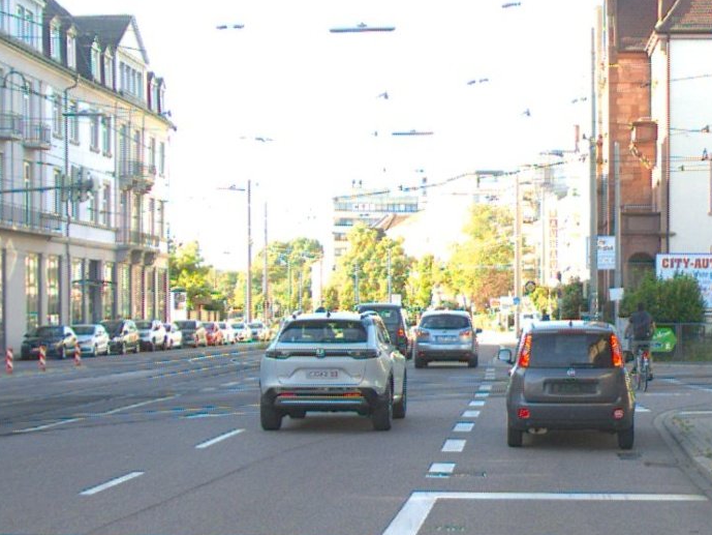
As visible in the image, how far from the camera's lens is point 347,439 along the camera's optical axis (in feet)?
70.9

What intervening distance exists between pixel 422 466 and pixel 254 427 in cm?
588

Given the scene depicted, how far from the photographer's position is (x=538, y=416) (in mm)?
20136

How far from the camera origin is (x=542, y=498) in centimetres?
1506

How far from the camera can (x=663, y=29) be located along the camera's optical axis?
7167cm

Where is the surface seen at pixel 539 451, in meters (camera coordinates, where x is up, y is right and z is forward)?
(-2.12, 2.22, 20.11)

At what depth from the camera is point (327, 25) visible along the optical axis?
43.3 meters

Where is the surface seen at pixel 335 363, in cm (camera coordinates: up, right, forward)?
(-120, -26, 2211)

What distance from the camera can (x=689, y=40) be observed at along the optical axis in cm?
7154

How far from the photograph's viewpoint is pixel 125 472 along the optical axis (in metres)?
17.6

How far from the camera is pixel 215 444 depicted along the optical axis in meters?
21.1

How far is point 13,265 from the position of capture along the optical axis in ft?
259

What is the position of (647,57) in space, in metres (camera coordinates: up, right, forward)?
(9.32, 13.50, 76.91)
